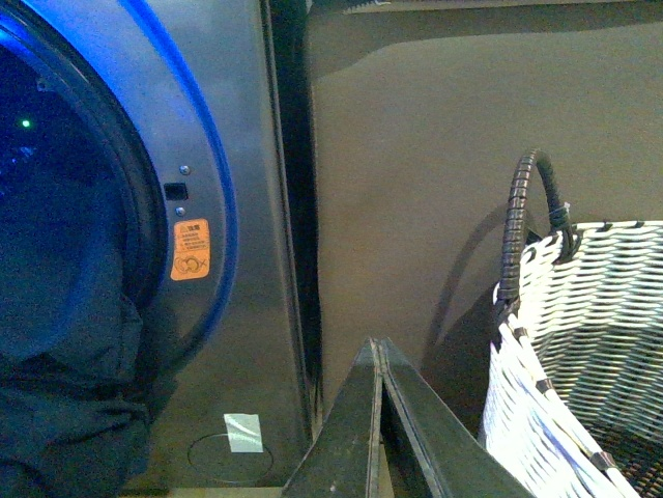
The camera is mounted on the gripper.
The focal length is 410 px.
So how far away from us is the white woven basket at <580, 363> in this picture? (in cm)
Depth: 44.5 cm.
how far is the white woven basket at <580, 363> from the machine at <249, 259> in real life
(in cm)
They're about 37.1 cm apart.
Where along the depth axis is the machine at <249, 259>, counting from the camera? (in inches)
Roughly 14.5 in from the viewpoint.
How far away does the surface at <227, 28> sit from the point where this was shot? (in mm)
272 mm from the camera.
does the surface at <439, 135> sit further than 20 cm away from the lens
Yep
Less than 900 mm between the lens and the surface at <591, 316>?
Yep
